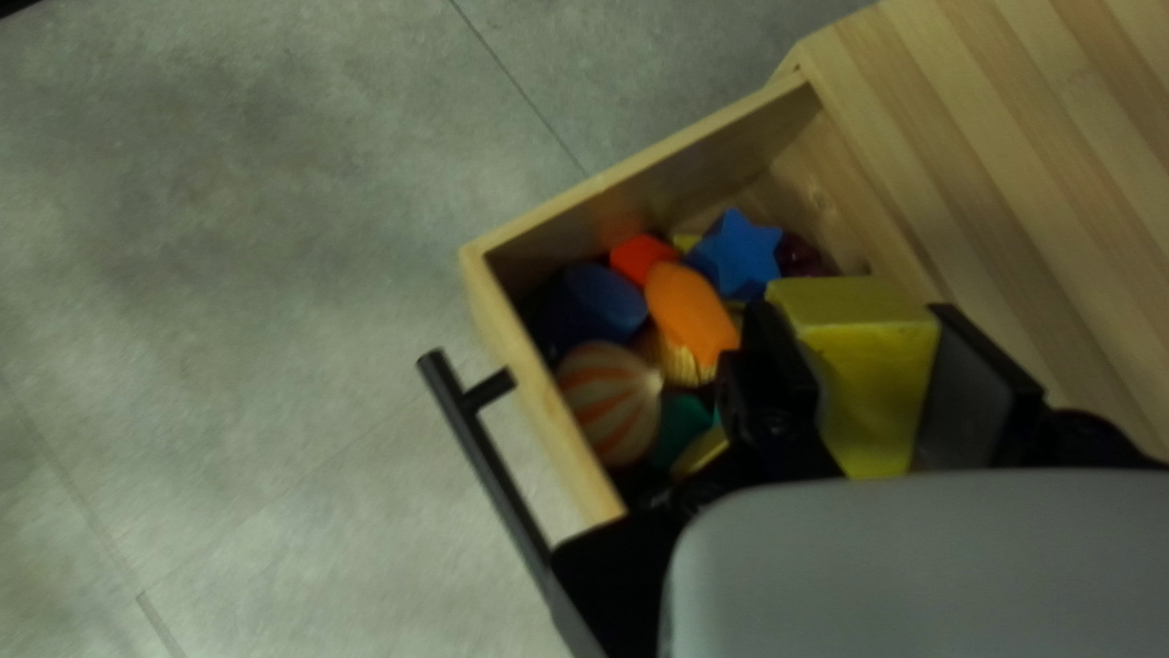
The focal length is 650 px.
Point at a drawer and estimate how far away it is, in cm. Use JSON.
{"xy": [645, 170], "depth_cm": 22.4}
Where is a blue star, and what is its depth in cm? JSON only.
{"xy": [737, 256], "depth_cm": 31.4}
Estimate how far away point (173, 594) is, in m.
0.313
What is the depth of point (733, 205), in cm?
36.8
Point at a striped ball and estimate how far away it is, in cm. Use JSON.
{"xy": [609, 403], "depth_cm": 27.0}
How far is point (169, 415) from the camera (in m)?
0.329
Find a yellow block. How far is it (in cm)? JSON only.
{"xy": [877, 403], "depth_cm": 14.6}
